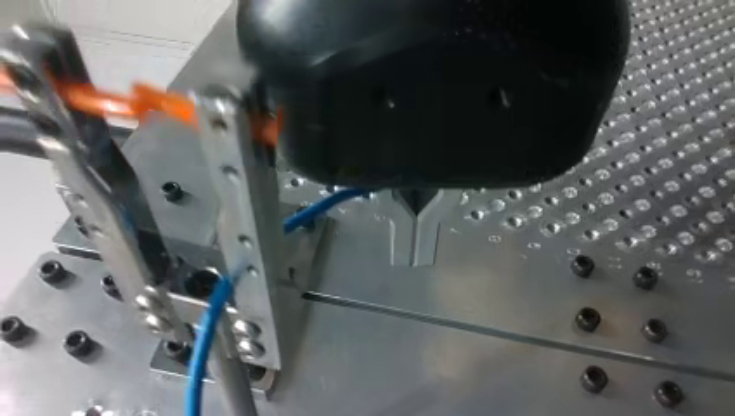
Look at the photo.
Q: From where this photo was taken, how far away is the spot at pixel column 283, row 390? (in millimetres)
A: 212 millimetres.
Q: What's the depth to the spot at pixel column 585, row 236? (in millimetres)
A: 278 millimetres.
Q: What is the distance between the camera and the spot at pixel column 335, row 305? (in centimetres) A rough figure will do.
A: 24 centimetres.
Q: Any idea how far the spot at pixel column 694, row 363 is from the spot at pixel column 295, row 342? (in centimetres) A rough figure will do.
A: 17 centimetres.
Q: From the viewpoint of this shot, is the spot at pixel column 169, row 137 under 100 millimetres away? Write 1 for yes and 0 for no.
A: 0
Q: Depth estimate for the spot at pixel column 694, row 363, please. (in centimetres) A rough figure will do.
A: 23 centimetres.
